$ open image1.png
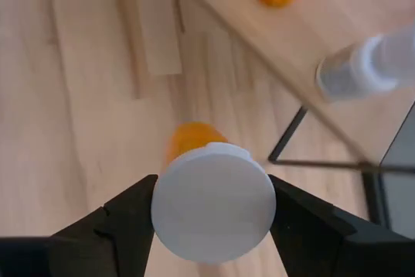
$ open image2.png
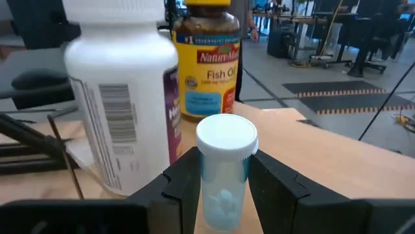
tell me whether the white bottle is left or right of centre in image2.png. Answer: Left
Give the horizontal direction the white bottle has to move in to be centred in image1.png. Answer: Left
